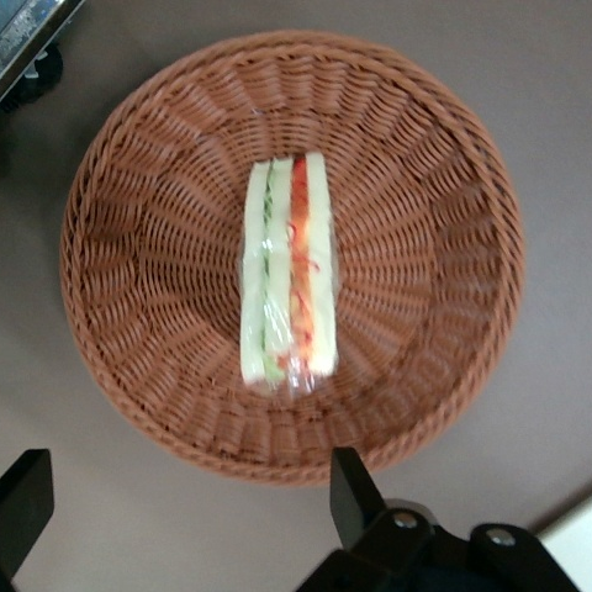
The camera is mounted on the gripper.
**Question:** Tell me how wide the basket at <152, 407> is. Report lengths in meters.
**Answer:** 0.29m.

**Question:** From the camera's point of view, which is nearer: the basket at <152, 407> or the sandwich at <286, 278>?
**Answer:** The sandwich.

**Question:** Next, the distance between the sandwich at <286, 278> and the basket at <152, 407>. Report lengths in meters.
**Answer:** 0.15m.

